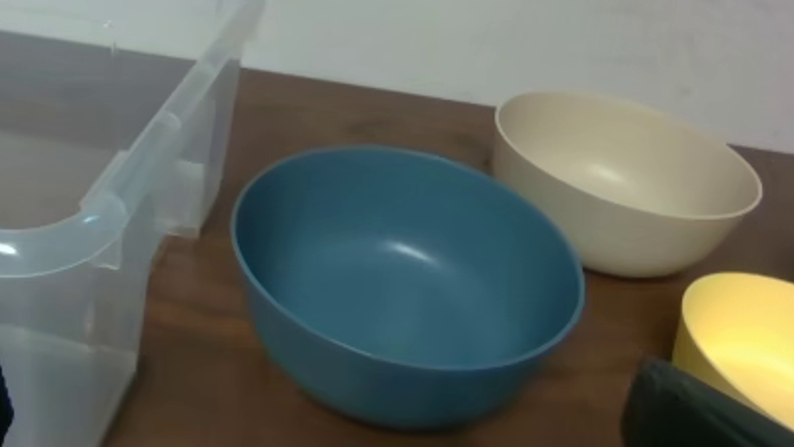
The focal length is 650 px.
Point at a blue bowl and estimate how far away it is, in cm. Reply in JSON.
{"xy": [415, 290], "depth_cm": 36.9}
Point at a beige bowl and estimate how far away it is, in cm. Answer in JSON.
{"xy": [645, 190], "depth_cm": 47.9}
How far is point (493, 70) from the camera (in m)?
0.59
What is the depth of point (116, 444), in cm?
27.0
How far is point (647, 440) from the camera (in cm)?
8.7
